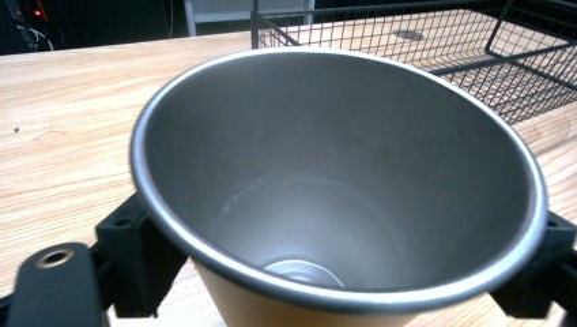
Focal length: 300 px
Please tell me whether the spot at pixel (392, 30) or the spot at pixel (78, 221) is farther from the camera. Answer: The spot at pixel (392, 30).
From the camera's point of view, is the spot at pixel (52, 187) or the spot at pixel (136, 21) farther away? Answer: The spot at pixel (136, 21).
Determine whether the spot at pixel (44, 142) is positioned at a distance of less than 10 centimetres from the camera. Answer: No.
How far away from the viewer does the spot at pixel (519, 104) sit? Answer: Roughly 31.6 centimetres.
Where along the depth axis is the spot at pixel (34, 195), counting from the camera? Answer: Roughly 18.7 centimetres.
Any idea how far the spot at pixel (392, 30) is from the spot at pixel (52, 187)? Answer: Roughly 48.9 centimetres.
